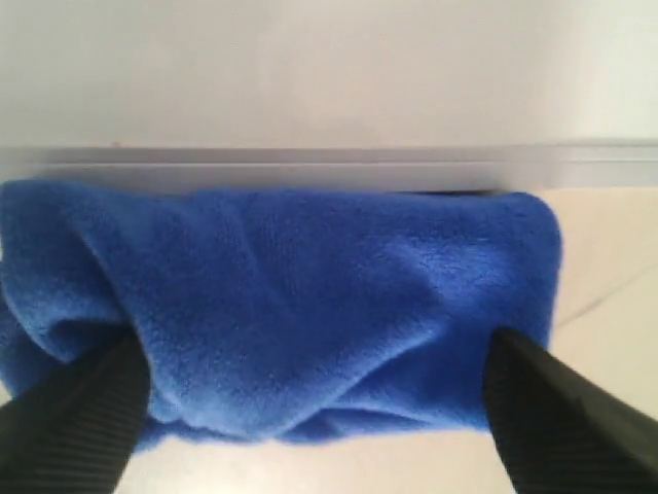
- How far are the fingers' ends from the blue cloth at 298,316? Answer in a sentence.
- The blue cloth at 298,316 is located 0.7 inches from the end effector's fingertips.
